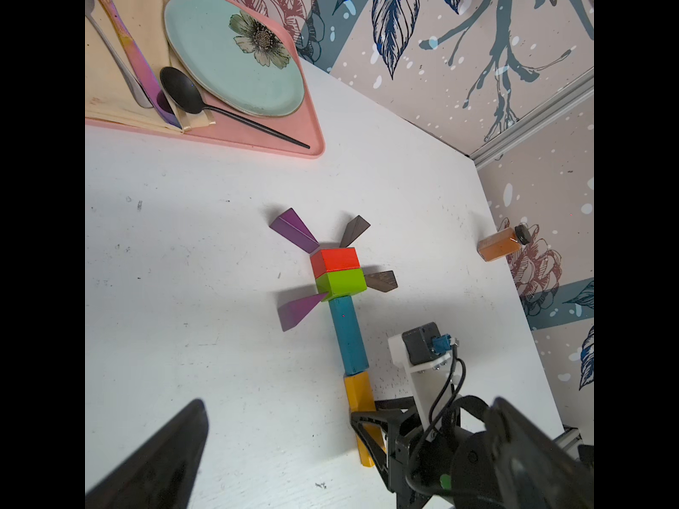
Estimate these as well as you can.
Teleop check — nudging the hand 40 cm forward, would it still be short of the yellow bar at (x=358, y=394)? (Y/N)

N

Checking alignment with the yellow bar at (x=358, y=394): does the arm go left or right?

right

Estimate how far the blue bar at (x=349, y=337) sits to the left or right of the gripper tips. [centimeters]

right 0.4

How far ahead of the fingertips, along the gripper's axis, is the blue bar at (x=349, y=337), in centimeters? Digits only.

21.7

